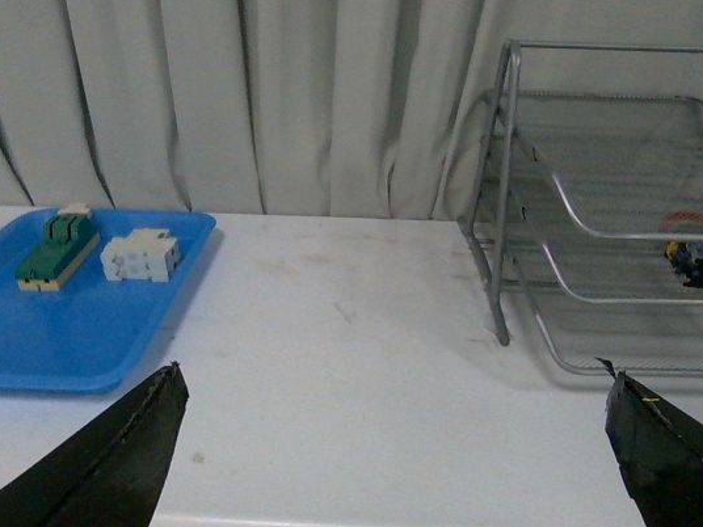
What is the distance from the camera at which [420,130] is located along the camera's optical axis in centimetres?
66.4

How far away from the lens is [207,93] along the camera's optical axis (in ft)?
2.088

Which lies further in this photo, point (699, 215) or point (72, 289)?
point (699, 215)

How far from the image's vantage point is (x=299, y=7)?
0.584m

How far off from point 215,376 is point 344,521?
0.593 ft

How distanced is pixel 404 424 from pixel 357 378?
66mm

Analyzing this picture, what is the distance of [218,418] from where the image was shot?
43.0 centimetres

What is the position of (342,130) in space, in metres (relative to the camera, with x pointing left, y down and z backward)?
(0.011, -0.168, -0.661)

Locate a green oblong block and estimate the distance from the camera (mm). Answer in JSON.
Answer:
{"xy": [57, 254], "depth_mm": 580}

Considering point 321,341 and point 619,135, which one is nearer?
point 321,341

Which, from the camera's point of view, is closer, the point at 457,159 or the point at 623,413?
the point at 623,413

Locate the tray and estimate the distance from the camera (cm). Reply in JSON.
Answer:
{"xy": [1, 331], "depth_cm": 51.8}

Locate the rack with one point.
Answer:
(541, 202)

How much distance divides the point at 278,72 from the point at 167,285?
283mm

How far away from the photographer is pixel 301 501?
36.8 centimetres

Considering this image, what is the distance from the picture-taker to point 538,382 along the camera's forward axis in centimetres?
47.7

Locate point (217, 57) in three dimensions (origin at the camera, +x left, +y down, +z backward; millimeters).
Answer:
(158, -243, -609)

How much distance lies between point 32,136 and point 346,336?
0.503 metres

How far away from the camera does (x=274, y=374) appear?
478mm

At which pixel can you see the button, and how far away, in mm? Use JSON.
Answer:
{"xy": [701, 262], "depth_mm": 575}

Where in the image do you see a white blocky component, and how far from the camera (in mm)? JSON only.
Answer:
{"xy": [140, 257], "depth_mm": 572}

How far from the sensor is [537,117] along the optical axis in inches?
25.83
